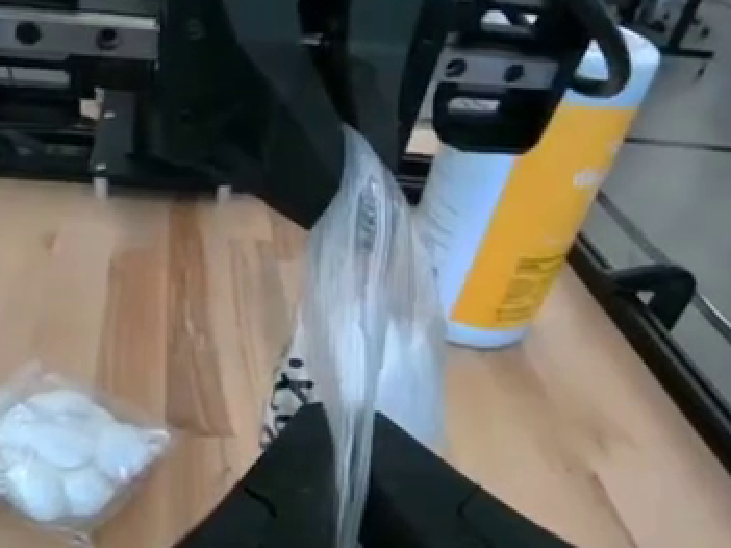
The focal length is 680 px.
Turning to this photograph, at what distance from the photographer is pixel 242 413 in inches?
15.99

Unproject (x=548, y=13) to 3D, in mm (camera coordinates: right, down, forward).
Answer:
(55, -79, 221)

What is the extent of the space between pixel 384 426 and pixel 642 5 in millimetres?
5700

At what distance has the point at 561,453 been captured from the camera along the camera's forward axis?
445 millimetres

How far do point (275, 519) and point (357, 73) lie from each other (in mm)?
122

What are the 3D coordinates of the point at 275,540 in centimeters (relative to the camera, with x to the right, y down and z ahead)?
(-0.8, 2.5, 6.1)

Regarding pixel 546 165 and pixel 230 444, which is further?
pixel 546 165

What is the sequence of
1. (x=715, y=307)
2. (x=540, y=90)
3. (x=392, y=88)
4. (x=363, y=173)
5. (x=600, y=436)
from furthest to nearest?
(x=715, y=307) > (x=600, y=436) > (x=540, y=90) > (x=392, y=88) > (x=363, y=173)

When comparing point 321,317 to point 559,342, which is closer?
point 321,317

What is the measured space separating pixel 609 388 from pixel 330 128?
0.418 meters

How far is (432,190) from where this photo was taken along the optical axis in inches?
18.95

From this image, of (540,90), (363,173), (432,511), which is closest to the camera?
(432,511)

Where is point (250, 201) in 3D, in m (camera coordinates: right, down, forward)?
(-0.106, -0.066, 0.615)

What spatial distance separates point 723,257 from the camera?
281.6cm

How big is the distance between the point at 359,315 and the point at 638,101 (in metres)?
0.369

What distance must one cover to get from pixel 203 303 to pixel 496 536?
0.439 metres

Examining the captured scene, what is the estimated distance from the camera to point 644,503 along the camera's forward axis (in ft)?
1.397

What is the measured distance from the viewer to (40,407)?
333 mm

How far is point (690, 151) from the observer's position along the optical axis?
12.175 feet

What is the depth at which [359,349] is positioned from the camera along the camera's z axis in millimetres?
109

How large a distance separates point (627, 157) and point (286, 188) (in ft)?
11.822

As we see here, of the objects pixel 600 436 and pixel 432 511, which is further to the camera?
pixel 600 436

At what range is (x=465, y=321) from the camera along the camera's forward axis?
496mm
